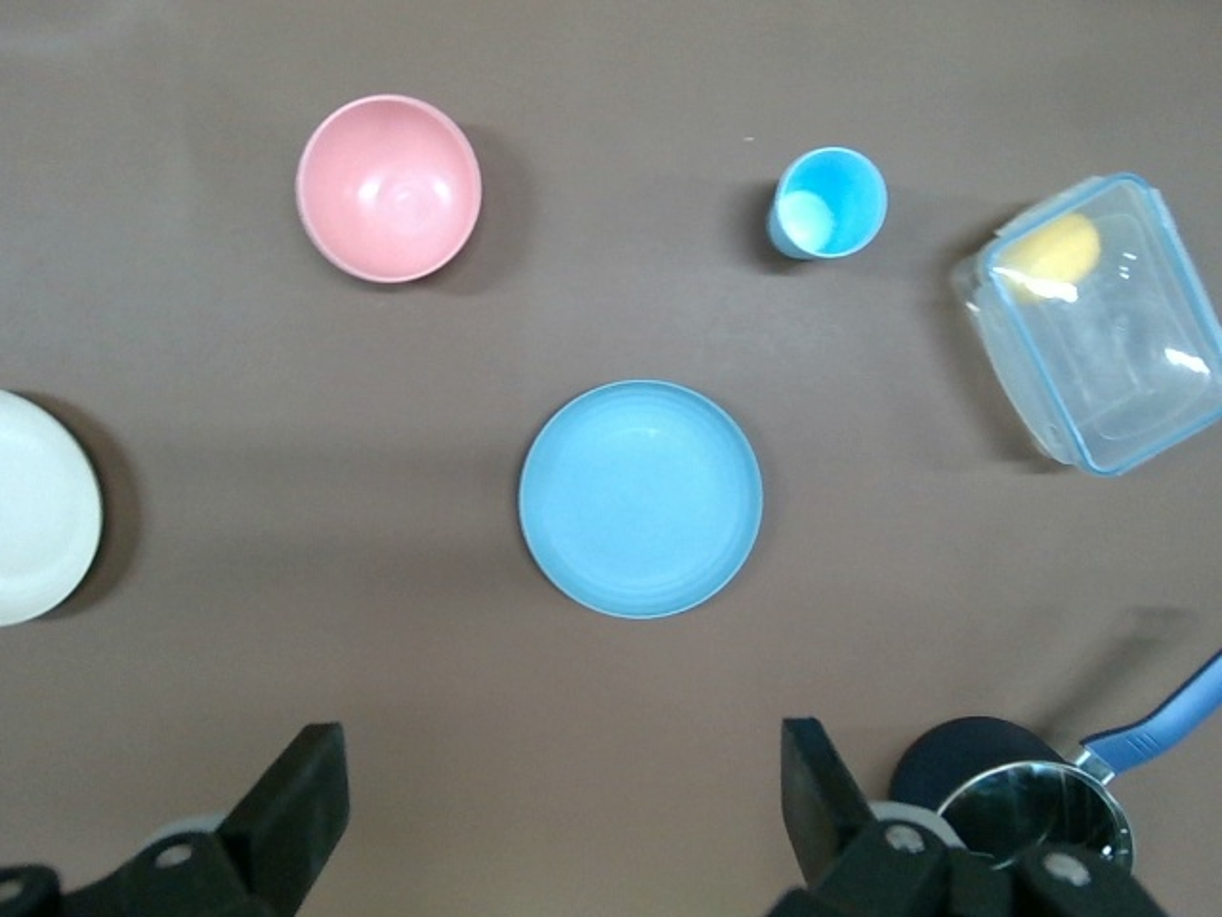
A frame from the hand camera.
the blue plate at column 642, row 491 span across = 20.1 cm
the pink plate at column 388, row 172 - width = 13.8 cm
